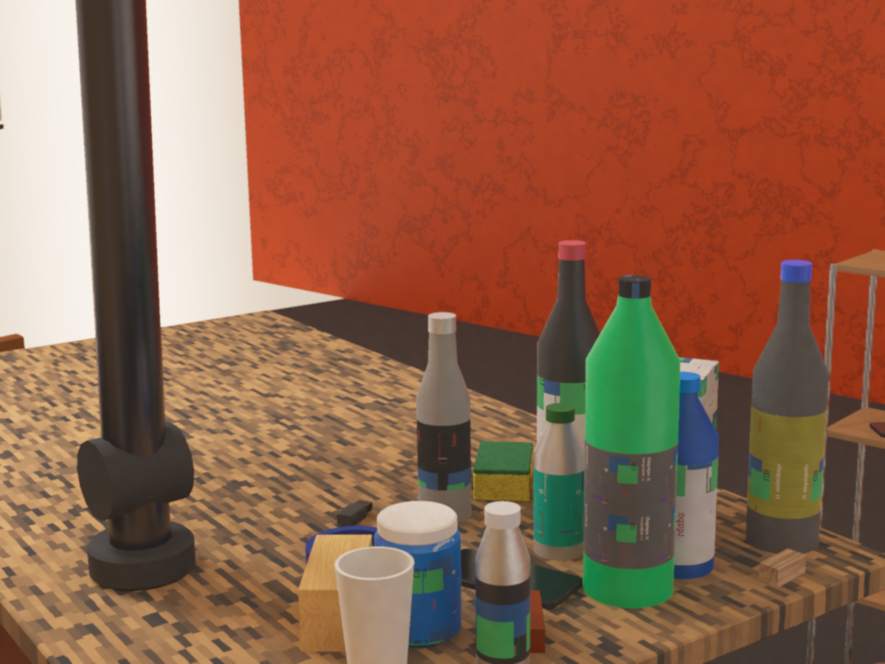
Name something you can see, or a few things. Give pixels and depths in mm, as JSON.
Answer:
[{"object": "bottle", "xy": [502, 589], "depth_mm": 1084}, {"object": "block", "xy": [782, 568], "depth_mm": 1271}]

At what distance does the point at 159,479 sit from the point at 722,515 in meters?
0.62

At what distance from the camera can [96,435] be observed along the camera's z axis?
175.4 cm

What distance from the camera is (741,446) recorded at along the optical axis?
4.18 metres

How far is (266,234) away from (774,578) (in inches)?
220.38

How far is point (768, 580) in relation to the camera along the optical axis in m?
1.28

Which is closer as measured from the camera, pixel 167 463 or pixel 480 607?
pixel 480 607

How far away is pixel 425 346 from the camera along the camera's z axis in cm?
546.5

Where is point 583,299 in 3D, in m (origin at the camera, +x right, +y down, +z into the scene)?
(0.157, -0.037, 1.442)

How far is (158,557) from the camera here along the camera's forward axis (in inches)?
50.49

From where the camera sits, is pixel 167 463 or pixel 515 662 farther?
pixel 167 463

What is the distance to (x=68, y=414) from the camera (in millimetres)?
1848

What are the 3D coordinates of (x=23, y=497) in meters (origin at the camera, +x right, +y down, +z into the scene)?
(-0.496, 0.196, 1.535)

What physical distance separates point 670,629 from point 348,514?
1.317 feet

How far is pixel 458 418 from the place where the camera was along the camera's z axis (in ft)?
4.63

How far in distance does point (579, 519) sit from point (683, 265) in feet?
12.53

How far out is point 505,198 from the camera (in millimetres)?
5575

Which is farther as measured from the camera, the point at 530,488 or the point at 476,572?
the point at 530,488
